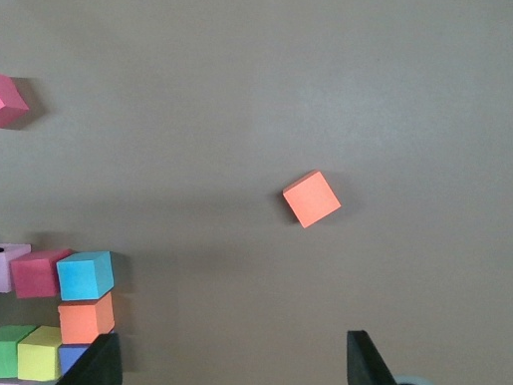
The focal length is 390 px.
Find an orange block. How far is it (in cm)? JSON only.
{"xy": [310, 195], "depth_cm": 55.0}
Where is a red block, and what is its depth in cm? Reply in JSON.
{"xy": [35, 279], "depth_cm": 57.8}
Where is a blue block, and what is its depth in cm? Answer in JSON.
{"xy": [86, 277], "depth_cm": 57.9}
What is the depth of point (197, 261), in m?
0.631
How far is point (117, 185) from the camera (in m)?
0.623
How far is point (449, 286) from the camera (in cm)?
61.5
